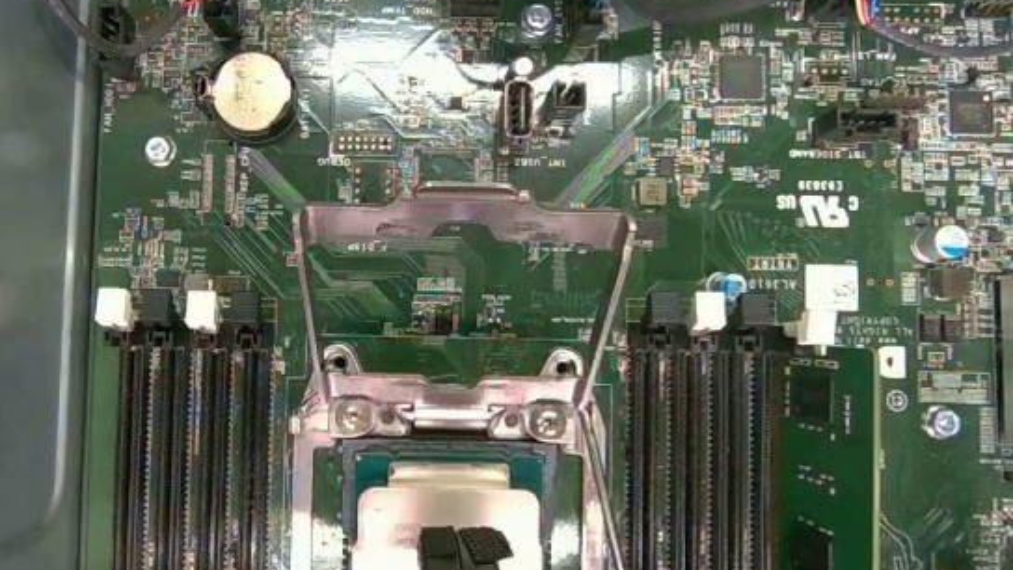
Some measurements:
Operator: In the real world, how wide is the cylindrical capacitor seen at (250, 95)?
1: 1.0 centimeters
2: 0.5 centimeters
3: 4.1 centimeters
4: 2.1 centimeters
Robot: 4: 2.1 centimeters
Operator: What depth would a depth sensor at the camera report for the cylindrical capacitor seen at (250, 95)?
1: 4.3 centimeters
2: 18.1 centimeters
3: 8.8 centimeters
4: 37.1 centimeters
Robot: 2: 18.1 centimeters
